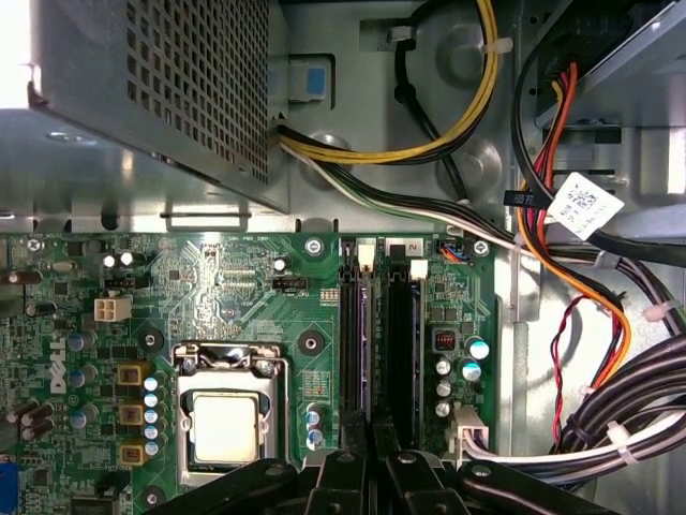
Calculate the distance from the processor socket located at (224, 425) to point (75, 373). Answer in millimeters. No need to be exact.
73
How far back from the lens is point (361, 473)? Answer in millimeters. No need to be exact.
100
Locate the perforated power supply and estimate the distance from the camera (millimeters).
(161, 98), 79 millimetres
